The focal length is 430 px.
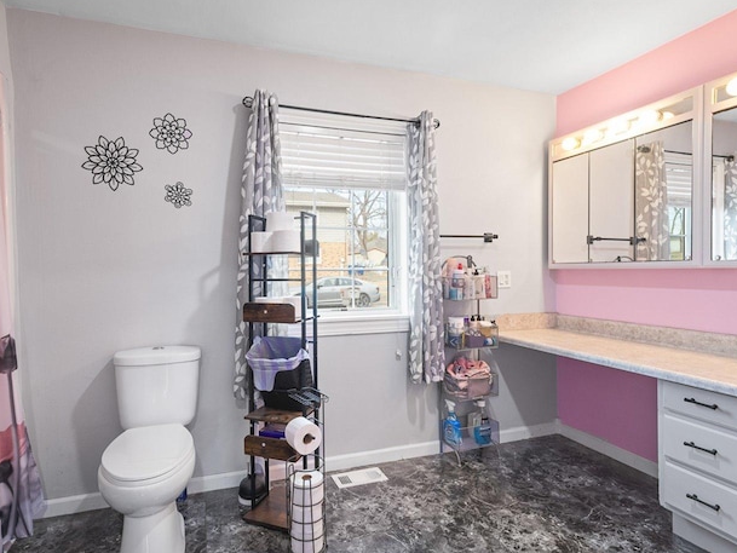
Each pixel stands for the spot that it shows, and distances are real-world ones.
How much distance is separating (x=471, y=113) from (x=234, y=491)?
2707 millimetres

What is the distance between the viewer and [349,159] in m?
2.62

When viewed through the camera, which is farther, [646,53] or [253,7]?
[646,53]

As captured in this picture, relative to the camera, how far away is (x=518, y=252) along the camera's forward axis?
3.04 metres

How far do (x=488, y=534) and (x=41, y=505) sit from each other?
2061 millimetres

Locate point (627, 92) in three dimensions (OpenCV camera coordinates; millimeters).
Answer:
(1568, -1114, 2628)

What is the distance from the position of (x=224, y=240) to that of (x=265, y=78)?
0.94m

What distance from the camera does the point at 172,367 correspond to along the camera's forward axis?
210cm

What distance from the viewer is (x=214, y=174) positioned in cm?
234

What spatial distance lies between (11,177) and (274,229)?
1.23 meters

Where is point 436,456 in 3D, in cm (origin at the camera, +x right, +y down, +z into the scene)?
(43, 115, 277)

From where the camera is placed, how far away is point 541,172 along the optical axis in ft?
10.1

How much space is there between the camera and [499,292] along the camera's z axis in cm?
301

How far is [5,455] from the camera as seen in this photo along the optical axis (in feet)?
5.85

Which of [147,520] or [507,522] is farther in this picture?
[507,522]

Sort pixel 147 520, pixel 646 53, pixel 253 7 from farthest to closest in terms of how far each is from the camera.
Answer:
pixel 646 53, pixel 253 7, pixel 147 520

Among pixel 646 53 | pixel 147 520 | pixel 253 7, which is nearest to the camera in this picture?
pixel 147 520

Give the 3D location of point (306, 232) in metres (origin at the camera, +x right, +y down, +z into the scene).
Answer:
(-0.37, -0.26, 2.56)

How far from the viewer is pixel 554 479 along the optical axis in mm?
2449

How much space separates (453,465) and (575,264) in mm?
1502

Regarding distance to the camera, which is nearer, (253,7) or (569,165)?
(253,7)

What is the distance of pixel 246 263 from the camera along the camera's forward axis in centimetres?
227

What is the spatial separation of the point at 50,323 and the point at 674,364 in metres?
2.93
